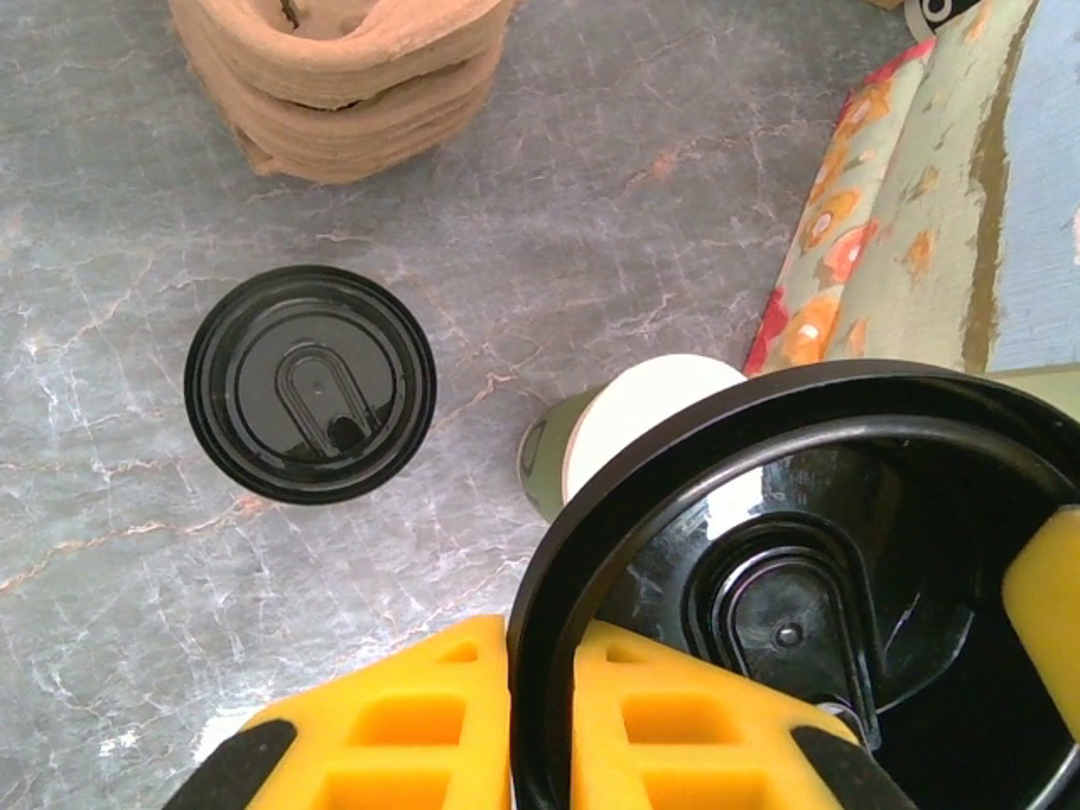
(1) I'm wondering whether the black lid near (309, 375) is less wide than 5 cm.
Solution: No.
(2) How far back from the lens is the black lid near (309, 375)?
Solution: Somewhere near 26.1 cm.
